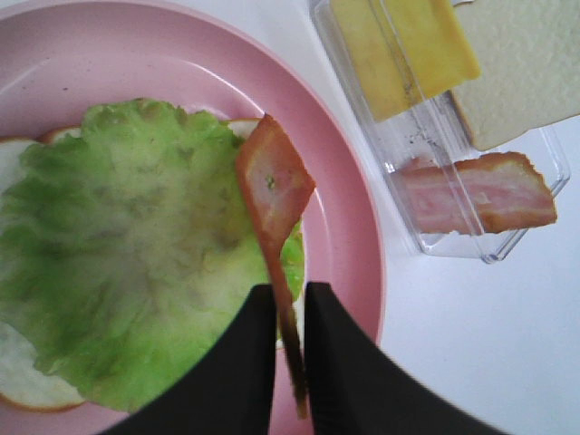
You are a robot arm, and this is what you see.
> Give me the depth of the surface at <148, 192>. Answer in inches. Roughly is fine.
7
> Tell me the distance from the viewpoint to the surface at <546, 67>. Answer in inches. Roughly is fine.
12
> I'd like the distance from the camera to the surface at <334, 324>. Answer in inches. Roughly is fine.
4
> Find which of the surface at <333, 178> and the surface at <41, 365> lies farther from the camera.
surface at <333, 178>
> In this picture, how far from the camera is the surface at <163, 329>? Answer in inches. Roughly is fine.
6
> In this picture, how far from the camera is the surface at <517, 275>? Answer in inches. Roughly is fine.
14
